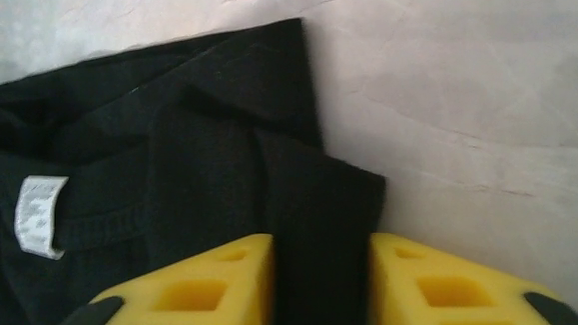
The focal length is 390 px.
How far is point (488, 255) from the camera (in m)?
0.079
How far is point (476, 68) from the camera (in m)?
0.080
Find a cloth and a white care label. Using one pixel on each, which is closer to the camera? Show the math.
Cloth: at (185, 142), depth ≈ 12.0 cm
White care label: at (41, 190), depth ≈ 14.7 cm
Comparison: 12.0 < 14.7
Closer: cloth
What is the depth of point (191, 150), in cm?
11.8
